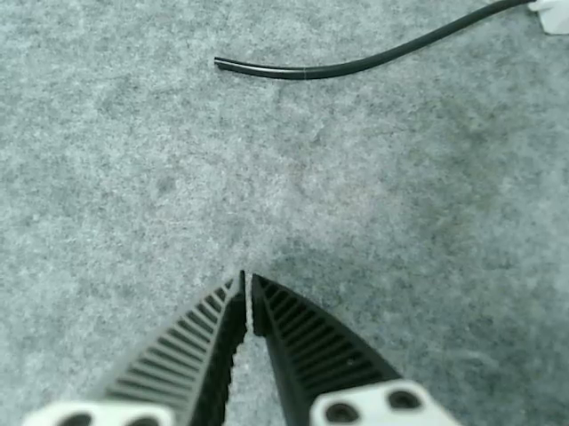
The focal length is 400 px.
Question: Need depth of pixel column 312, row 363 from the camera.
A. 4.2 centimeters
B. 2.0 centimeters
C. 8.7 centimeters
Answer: C

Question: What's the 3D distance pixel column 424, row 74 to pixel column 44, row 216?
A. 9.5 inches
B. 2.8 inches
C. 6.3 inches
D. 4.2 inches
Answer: C

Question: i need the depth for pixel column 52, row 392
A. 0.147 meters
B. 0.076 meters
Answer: A

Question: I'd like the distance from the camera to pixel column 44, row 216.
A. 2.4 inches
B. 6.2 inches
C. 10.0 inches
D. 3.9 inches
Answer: B

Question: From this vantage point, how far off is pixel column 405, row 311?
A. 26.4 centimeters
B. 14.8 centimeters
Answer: B

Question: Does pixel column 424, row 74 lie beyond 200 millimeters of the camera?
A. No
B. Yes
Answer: A

